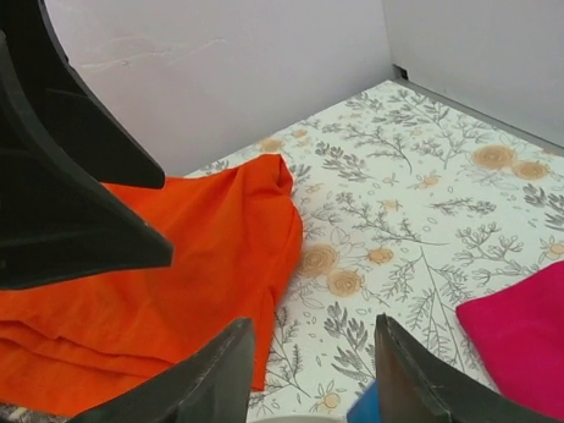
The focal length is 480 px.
Query: what's the side-to-side gap from the fingers to the orange cloth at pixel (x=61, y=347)
Tell me briefly.
Result: From here, 18.7 centimetres to the left.
Query: how far do the fingers have to go forward to get to the orange cloth
Tell me briefly.
Result: 9.7 centimetres forward.
